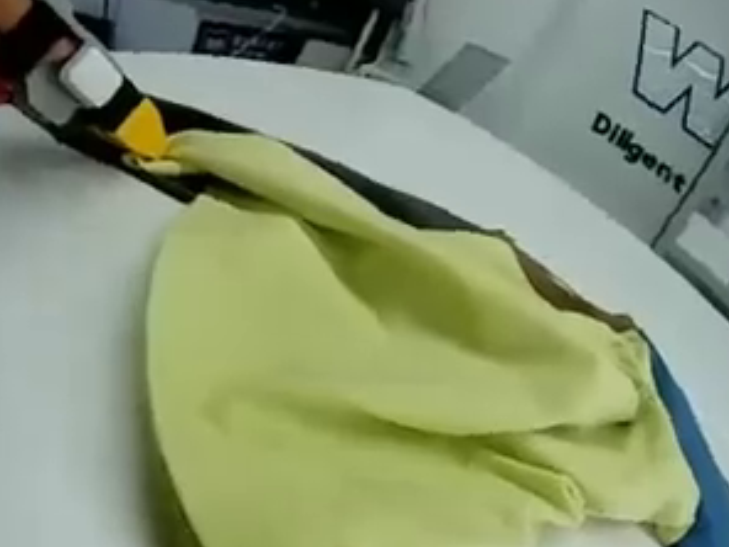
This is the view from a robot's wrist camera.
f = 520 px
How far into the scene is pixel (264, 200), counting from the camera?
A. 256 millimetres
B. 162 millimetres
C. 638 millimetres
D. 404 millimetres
A.
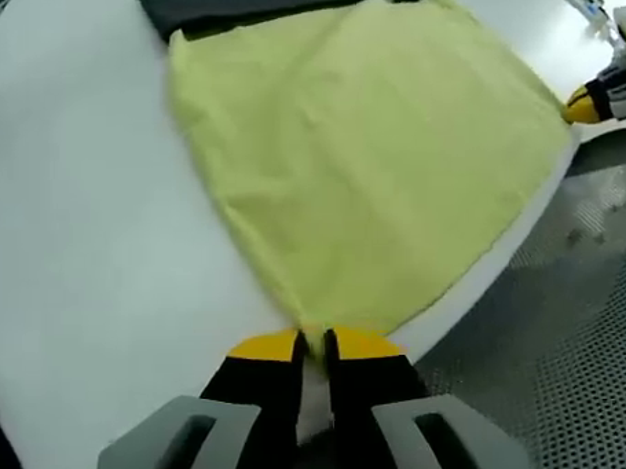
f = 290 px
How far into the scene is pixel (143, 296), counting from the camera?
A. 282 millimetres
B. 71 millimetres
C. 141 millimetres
C.
